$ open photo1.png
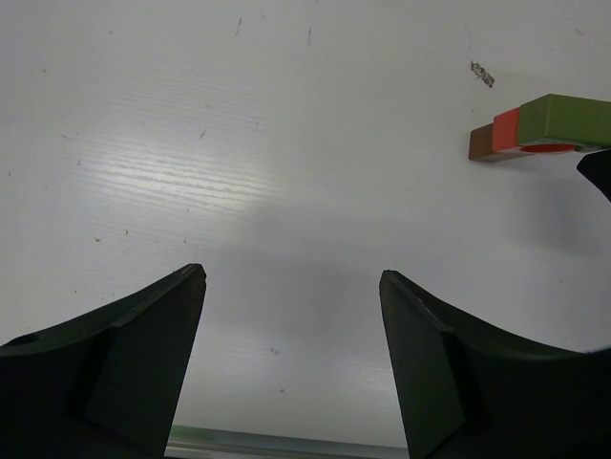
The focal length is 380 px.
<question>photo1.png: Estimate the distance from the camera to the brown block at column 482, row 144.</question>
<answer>34.7 centimeters.</answer>
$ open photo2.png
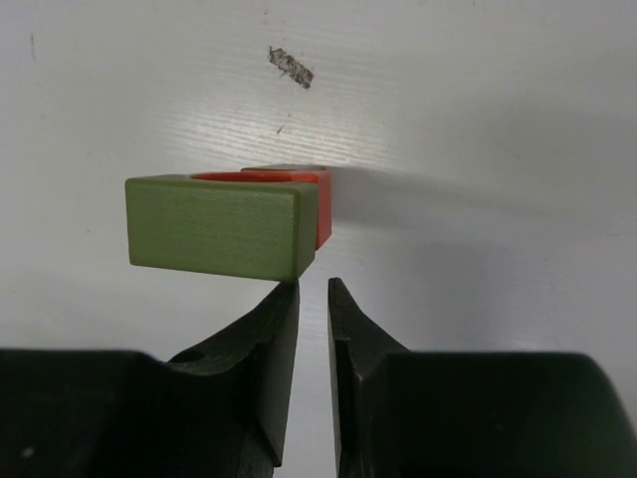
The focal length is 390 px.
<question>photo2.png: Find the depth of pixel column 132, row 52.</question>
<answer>24.0 centimeters.</answer>
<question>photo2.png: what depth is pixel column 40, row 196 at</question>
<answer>27.5 centimeters.</answer>
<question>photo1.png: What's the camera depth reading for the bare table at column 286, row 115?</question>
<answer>34.7 centimeters.</answer>
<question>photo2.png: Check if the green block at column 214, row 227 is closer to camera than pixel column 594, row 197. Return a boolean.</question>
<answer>True</answer>
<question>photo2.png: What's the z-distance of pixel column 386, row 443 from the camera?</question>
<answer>3.0 centimeters.</answer>
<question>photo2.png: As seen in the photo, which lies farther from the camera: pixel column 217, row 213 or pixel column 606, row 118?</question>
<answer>Pixel column 606, row 118.</answer>
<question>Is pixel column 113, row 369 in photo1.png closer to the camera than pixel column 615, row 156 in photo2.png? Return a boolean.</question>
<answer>True</answer>
